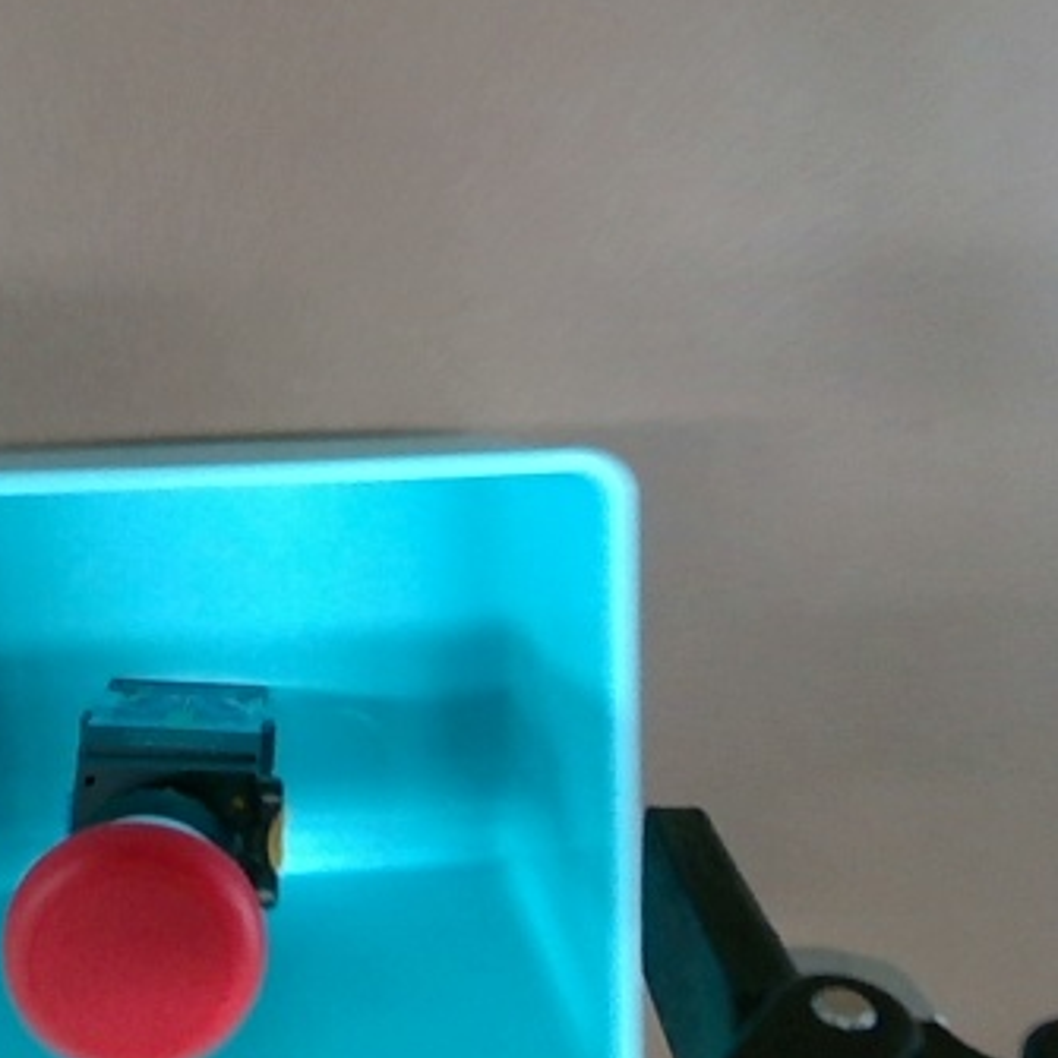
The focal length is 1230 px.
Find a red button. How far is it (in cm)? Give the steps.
Position in the image: (137, 926)
Edges: (4, 949), (266, 949)
Size in pixels = 266 - 4 = 262 px
Physical size: about 3.8 cm
Depth = focal length * physical size / size in pixels = 1230 * 3.8 / 262 = 17.8 cm
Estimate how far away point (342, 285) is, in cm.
25.0
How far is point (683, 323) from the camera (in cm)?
25.5
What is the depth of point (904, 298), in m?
0.26
